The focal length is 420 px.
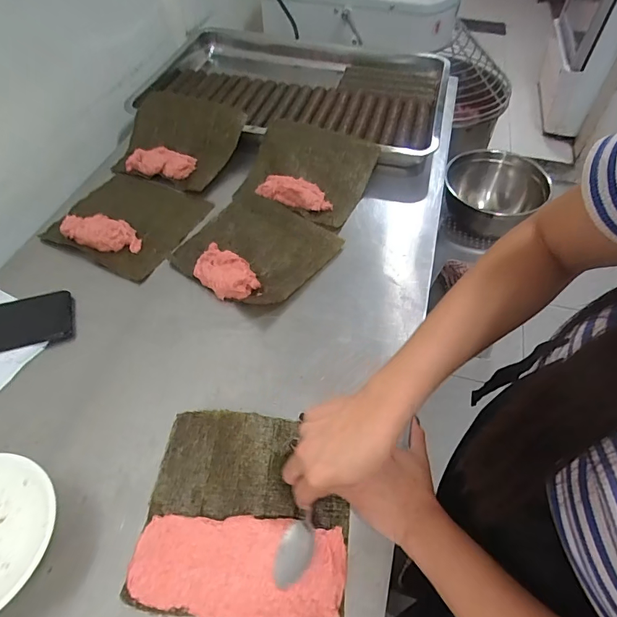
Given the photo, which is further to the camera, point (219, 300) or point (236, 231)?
point (236, 231)

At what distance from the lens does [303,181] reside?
69.2 centimetres

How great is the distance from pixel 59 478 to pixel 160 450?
102mm

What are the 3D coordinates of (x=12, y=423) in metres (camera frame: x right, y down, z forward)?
(-0.329, 0.128, 0.480)

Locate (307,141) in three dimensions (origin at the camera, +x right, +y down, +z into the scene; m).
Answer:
(-0.001, -0.291, 0.735)

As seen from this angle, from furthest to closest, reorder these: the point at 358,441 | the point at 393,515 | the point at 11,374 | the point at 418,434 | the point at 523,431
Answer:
the point at 11,374 > the point at 418,434 > the point at 393,515 > the point at 358,441 > the point at 523,431

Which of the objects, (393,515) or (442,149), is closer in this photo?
(393,515)

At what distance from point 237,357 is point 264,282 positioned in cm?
12.0

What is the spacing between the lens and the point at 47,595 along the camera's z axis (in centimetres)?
38.2

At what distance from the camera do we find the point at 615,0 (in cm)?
148.0

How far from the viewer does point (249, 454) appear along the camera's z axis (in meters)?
0.44

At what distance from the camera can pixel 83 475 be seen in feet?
1.46

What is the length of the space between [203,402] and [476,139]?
1191 mm

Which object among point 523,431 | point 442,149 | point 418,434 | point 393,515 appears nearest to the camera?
point 523,431

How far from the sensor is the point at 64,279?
60.9 centimetres

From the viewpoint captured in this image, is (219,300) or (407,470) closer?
(407,470)

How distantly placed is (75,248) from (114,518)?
0.40 m

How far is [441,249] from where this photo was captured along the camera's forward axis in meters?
1.16

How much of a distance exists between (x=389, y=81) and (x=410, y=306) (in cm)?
58.5

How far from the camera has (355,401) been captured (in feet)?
1.17

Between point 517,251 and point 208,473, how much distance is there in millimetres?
368

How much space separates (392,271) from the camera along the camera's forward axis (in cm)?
60.9

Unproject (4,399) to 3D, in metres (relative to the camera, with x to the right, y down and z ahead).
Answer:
(-0.351, 0.105, 0.497)
